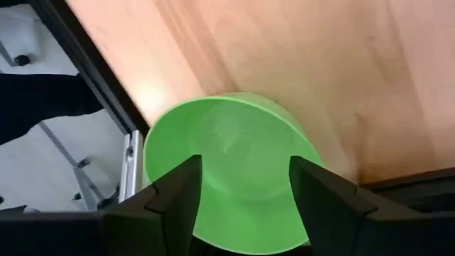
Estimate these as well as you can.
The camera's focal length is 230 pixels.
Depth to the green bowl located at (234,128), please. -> I'd estimate 17.5cm.
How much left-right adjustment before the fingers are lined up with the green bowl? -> My estimate is 0.5cm to the left.
